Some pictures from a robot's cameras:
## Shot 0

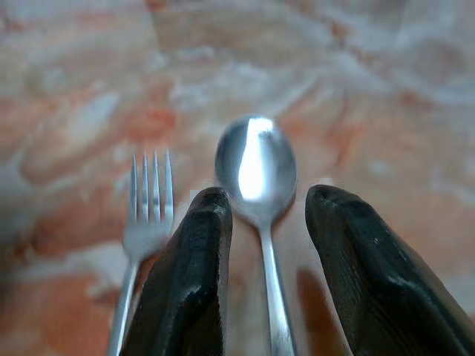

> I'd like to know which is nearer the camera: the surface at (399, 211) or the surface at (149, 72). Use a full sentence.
Of the surface at (399, 211) and the surface at (149, 72), the camera is closer to the surface at (399, 211).
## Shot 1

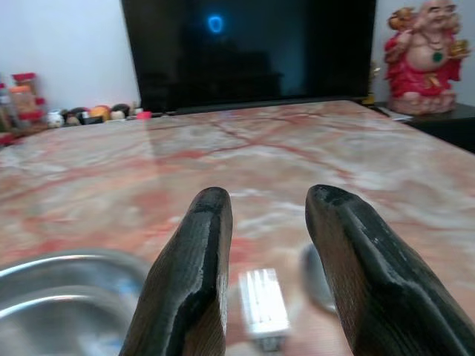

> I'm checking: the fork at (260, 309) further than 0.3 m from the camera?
No.
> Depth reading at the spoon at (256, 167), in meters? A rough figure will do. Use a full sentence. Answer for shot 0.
The camera sees the spoon at (256, 167) at a depth of 0.15 m.
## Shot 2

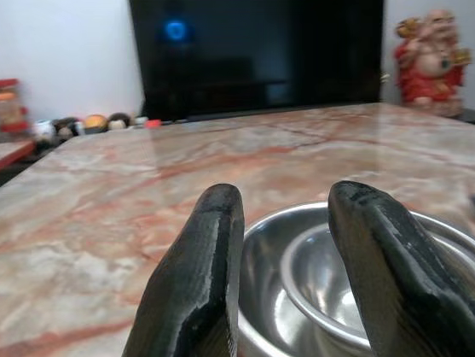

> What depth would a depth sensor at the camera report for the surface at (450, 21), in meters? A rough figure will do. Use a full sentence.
From the lens, the surface at (450, 21) is about 1.25 m away.
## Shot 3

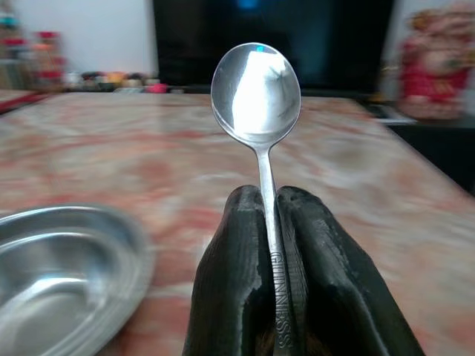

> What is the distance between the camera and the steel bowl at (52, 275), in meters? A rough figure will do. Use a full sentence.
From where the picture was taken, the steel bowl at (52, 275) is about 0.21 m away.
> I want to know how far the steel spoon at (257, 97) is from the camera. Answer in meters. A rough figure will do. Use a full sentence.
The steel spoon at (257, 97) has a depth from the camera of 0.13 m.
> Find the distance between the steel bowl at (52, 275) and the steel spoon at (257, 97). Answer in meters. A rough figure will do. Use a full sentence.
A string stretched from the steel bowl at (52, 275) to the steel spoon at (257, 97) would measure 0.19 m.
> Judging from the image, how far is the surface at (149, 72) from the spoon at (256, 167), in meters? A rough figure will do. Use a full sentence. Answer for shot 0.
The real-world distance between the surface at (149, 72) and the spoon at (256, 167) is approximately 0.14 m.
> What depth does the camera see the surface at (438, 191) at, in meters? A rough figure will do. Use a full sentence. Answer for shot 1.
Along the camera's viewing axis, the surface at (438, 191) is 0.30 m out.
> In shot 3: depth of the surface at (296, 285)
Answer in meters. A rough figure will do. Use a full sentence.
The picture puts the surface at (296, 285) at a depth of 0.07 m.
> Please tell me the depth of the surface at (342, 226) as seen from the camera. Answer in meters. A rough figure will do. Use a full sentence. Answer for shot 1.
The estimated depth of the surface at (342, 226) from the camera is 0.07 m.
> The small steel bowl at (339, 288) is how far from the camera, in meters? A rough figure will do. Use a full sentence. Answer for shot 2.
The camera depth at the small steel bowl at (339, 288) is 0.21 m.
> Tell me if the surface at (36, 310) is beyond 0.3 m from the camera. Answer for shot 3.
No.
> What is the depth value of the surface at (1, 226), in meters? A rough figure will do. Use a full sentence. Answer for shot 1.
In camera coordinates, the surface at (1, 226) has a depth of 0.32 m.
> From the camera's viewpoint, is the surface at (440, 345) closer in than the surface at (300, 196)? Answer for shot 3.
No.
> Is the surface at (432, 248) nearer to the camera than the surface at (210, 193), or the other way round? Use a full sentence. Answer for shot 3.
Weighing the surface at (210, 193) against the surface at (432, 248) for camera distance, the nearer is the surface at (432, 248).
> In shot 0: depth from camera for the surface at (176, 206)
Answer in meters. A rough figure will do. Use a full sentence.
The camera depth at the surface at (176, 206) is 0.14 m.
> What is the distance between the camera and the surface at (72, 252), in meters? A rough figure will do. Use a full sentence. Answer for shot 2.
Seen from the camera, the surface at (72, 252) lies at a depth of 0.32 m.
